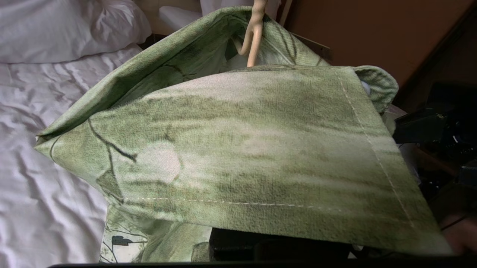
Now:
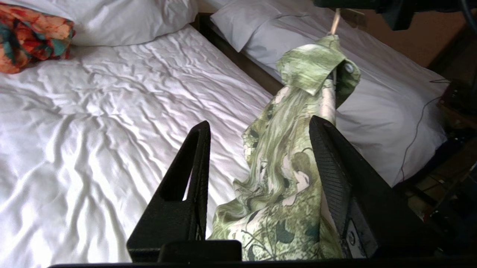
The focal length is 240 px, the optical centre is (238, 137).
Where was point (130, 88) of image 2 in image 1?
[11, 123]
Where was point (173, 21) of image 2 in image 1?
[109, 39]
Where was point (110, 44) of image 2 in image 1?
[6, 60]
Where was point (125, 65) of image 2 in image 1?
[20, 90]
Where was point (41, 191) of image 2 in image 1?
out of view
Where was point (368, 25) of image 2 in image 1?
[333, 59]
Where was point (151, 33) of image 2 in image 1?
[74, 50]
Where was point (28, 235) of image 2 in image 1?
out of view
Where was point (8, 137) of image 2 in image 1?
out of view
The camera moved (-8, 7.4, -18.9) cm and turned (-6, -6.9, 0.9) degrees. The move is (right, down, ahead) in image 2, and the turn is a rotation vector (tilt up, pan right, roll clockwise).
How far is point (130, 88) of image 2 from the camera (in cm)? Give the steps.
In image 1: (11, 123)
Lens distortion: small
Without the rotation = (11, 123) rotated by (6, 6.9, -0.9) degrees = (58, 103)
Parallax in x = 58 - 130 = -72 px
Pixels from centre = 58 - 238 = -180 px
Depth = (focal length * move right - pixels from centre * move ahead) / parallax = (240 * (-8) - (-180) * (-18.9)) / (-72) = (-1920 - 3402) / (-72) = -5322 / (-72) = 73.9 cm
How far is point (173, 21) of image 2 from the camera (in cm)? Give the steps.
In image 1: (109, 39)
Lens distortion: small
Without the rotation = (109, 39) rotated by (6, 6.9, -0.9) degrees = (137, 17)
Parallax in x = 137 - 173 = -36 px
Pixels from centre = 137 - 238 = -101 px
Depth = (focal length * move right - pixels from centre * move ahead) / parallax = (240 * (-8) - (-101) * (-18.9)) / (-36) = (-1920 - 1908.9) / (-36) = -3828.9 / (-36) = 106.4 cm
